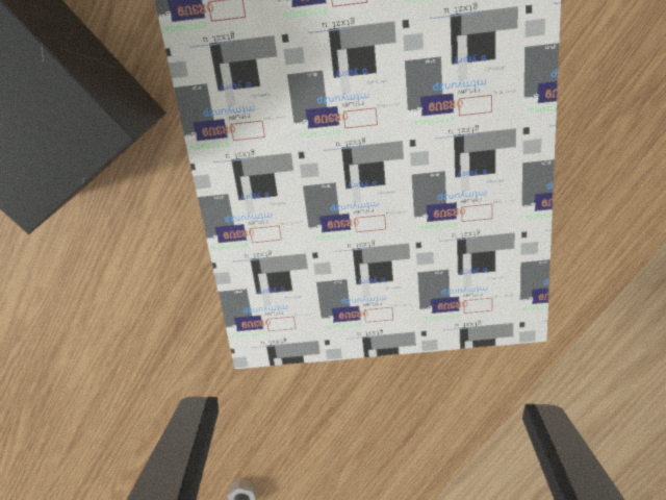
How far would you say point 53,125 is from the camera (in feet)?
0.920

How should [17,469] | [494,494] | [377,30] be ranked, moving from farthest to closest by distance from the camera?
[494,494]
[17,469]
[377,30]

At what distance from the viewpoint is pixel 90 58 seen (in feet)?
0.974

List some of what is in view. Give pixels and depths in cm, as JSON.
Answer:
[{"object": "nut", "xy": [242, 489], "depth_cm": 44.2}, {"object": "box", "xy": [59, 108], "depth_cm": 27.7}]

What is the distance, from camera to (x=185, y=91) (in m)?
0.332

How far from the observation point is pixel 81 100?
0.904 feet

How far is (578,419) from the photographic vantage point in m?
1.227

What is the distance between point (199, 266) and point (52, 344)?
119 mm

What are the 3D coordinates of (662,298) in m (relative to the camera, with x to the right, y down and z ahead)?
(0.609, 0.089, 1.109)

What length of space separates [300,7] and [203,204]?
12.5cm

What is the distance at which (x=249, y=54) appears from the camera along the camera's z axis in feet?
1.063

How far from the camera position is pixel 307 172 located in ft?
1.152

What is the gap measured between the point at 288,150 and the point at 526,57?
13.9cm

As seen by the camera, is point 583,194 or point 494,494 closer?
point 583,194

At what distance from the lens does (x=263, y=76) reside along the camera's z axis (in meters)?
0.329

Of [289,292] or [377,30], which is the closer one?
[377,30]

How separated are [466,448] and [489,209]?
0.185 metres

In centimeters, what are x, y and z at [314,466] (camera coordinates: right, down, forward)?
(-1.4, 16.0, 44.5)
